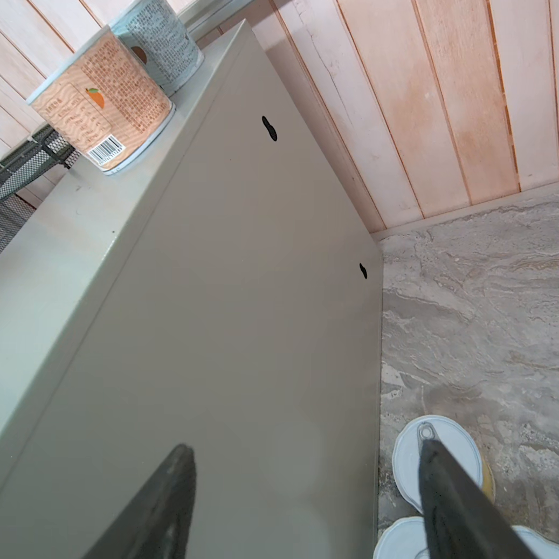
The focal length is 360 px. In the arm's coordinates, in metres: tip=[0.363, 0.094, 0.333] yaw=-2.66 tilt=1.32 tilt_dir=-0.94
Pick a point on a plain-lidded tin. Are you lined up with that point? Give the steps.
Plain-lidded tin: at (98, 99)
Spot straight below the gripper: below the image
Offset right in the image ≈ -0.105 m
Offset up in the image ≈ 0.203 m
Image right, in the arm's axes = (cos(yaw), sin(yaw)) = (cos(-2.66), sin(-2.66)) = (-0.886, -0.463)
Image up, in the arm's axes = (-sin(yaw), cos(yaw)) = (0.463, -0.886)
Move = offset right · image right + offset up · image up = -0.105 · (-0.886, -0.463) + 0.203 · (0.463, -0.886) = (0.187, -0.131) m
Target = tip + move = (0.363, 0.094) + (0.187, -0.131) = (0.550, -0.037) m
Distance to move = √(0.187² + (-0.131)²) = 0.228 m
Lined up (within 0.02 m)? 0.228 ≥ 0.02, so no
